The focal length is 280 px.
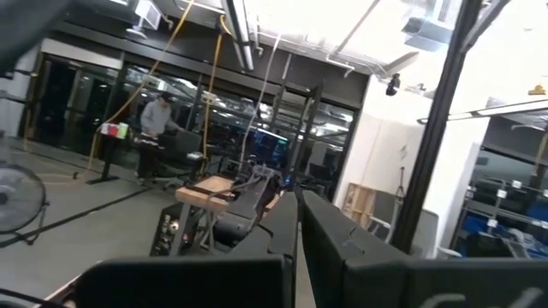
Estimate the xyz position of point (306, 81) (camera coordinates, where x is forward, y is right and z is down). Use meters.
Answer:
(4.916, 0.537, -1.334)

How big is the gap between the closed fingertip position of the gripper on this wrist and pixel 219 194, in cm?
219.3

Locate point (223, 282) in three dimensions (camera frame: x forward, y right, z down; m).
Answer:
(0.035, -0.007, 0.016)

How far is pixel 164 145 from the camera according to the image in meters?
4.550

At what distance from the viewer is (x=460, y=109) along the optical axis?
325.6 centimetres

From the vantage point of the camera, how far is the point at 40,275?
78.32 inches

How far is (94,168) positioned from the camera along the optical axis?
15.828ft

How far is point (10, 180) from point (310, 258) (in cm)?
312.6

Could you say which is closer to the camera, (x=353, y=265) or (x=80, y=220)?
(x=353, y=265)

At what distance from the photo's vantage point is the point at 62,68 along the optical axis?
481.1cm

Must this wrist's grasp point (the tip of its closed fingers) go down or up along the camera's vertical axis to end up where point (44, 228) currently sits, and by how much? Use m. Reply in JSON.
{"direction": "down", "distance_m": 0.667}

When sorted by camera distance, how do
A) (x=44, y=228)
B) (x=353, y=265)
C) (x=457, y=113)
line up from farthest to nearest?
(x=457, y=113), (x=44, y=228), (x=353, y=265)

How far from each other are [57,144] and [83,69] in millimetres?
1385

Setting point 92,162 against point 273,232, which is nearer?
point 273,232

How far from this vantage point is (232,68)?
16.149 ft

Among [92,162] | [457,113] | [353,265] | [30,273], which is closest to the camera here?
[353,265]

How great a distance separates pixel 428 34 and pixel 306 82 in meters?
2.433

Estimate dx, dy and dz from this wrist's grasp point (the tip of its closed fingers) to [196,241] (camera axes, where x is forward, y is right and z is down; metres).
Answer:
(2.671, -0.808, 0.835)

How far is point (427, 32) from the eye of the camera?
2.653m

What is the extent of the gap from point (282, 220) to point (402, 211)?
654 millimetres

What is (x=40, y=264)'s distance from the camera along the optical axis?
6.896ft

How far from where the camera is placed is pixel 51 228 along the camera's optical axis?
2649 millimetres

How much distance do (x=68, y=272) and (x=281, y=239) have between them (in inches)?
107.24

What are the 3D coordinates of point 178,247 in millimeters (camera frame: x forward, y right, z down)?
(2089, -736, 688)

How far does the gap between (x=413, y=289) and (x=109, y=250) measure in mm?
3098

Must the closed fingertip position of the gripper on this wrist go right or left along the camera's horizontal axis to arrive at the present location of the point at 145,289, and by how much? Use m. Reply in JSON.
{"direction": "left", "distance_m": 0.027}
